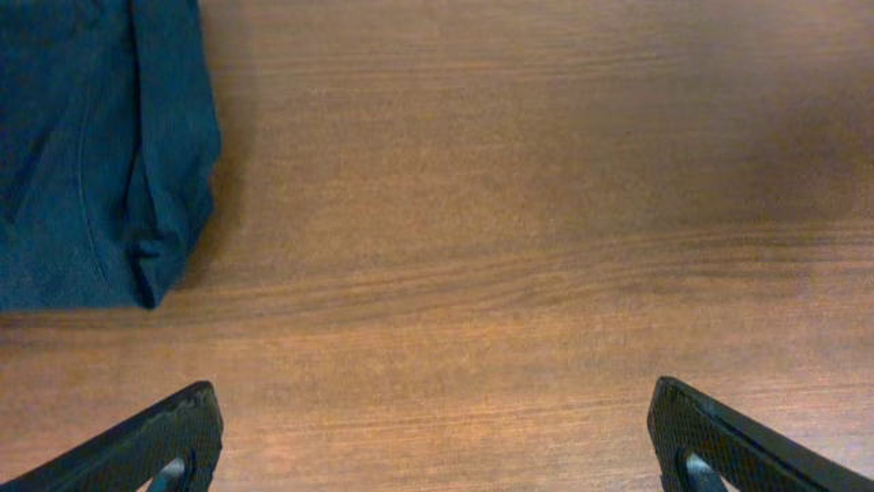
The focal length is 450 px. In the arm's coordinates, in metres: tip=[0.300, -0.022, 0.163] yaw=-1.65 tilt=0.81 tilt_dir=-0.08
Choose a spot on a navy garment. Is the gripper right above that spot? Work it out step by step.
Navy garment: pixel (111, 142)
Where the gripper would land: (436, 409)
Error right in the image ~ -0.196 m
Error up in the image ~ 0.147 m
Image right, in the arm's axes = (cos(yaw), sin(yaw)) = (cos(-1.65), sin(-1.65)) = (-0.079, -0.997)
Image up, in the arm's axes = (-sin(yaw), cos(yaw)) = (0.997, -0.079)
Move = error right * image right + error up * image up = -0.196 * (-0.079, -0.997) + 0.147 * (0.997, -0.079) = (0.162, 0.184) m
Target = tip + move = (0.300, -0.022) + (0.162, 0.184) = (0.462, 0.162) m
Distance to move = sqrt(0.162**2 + 0.184**2) = 0.245 m
Lined up (within 0.02 m)? 0.245 >= 0.02, so no
